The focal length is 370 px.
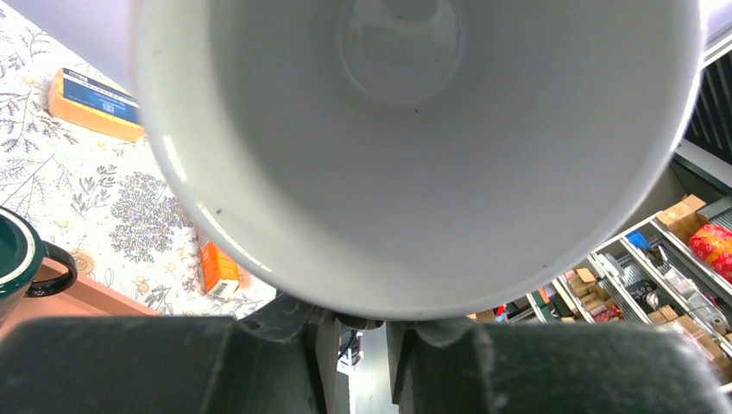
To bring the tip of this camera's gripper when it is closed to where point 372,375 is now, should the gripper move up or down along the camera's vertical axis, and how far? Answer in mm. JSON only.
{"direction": "down", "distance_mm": 262}

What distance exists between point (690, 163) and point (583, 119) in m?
4.72

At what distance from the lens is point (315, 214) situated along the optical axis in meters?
0.11

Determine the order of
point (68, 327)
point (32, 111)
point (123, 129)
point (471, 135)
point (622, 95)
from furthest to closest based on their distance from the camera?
point (123, 129)
point (32, 111)
point (471, 135)
point (622, 95)
point (68, 327)

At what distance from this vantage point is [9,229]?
0.26m

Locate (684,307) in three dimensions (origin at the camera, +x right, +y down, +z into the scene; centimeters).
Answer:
(260.2, 79.4, 301.7)

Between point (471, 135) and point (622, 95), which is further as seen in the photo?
point (471, 135)

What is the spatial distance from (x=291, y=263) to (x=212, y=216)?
21 mm

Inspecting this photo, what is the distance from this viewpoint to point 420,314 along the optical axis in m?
0.08

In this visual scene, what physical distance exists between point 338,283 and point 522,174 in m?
0.06

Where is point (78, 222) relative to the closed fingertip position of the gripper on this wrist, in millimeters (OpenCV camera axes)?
(-316, -6, 255)

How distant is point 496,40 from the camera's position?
0.12 meters

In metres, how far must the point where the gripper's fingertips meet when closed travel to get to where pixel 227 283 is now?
0.37

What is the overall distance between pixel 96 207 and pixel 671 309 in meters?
4.00

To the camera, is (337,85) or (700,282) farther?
(700,282)

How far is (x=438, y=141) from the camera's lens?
0.13 meters

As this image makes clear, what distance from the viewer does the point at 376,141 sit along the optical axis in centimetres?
13.1

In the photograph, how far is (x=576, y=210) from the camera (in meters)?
0.09

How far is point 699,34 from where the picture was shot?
0.08 metres

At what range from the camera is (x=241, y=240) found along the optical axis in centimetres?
8.6

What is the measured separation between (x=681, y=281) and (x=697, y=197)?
3.070 feet

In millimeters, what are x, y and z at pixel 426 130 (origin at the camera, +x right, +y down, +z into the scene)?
(21, -28, 131)

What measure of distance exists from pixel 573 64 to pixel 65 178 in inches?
20.47

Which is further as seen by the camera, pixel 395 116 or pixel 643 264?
pixel 643 264

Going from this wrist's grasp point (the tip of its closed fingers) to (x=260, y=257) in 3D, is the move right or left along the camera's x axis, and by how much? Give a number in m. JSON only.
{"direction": "left", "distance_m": 0.023}

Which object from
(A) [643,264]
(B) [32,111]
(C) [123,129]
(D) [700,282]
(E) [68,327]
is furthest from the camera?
(A) [643,264]

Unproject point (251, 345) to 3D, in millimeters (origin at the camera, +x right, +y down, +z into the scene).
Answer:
(-13, 15, 41)
